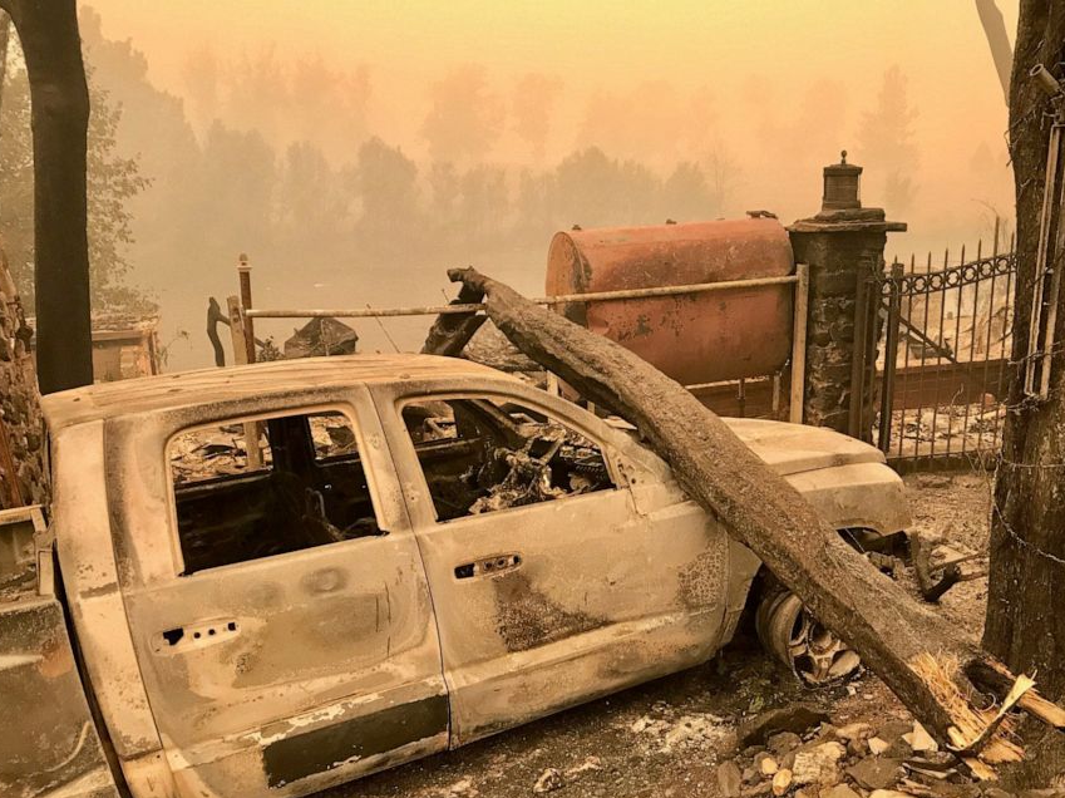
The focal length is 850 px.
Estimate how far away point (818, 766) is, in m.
3.490
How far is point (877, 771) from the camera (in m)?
3.348
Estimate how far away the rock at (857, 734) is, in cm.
371.3
